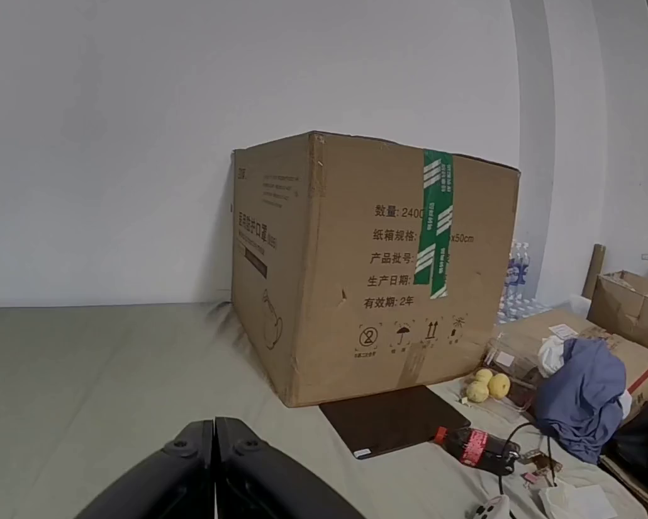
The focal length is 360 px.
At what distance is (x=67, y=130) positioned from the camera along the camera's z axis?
831 mm

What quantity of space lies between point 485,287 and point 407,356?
0.814 feet

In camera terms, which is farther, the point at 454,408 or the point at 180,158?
the point at 180,158

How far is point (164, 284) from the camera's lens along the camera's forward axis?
107.9 centimetres

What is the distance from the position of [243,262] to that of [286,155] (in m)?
0.42

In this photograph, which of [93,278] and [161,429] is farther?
[93,278]

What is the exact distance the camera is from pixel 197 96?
98.9 centimetres

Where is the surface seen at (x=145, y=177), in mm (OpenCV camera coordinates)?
(-534, -257, 978)

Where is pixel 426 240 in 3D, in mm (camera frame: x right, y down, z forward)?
(200, -35, 684)

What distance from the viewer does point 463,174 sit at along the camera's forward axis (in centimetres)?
69.4

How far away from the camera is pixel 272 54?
41.71 inches

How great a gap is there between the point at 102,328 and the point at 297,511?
0.97 m

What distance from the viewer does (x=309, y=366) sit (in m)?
0.65

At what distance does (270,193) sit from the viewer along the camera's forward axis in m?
0.76

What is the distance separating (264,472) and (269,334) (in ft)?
2.35

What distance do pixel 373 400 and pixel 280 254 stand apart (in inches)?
13.98

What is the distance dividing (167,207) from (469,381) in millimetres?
986

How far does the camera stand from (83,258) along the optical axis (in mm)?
938

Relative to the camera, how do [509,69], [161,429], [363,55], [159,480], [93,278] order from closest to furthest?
[159,480] < [161,429] < [93,278] < [363,55] < [509,69]

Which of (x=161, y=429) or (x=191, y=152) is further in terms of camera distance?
(x=191, y=152)

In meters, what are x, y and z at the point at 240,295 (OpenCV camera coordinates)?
(-0.250, 0.110, 1.052)

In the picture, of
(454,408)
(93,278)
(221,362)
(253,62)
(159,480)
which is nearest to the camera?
(159,480)

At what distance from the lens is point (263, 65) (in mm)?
1055
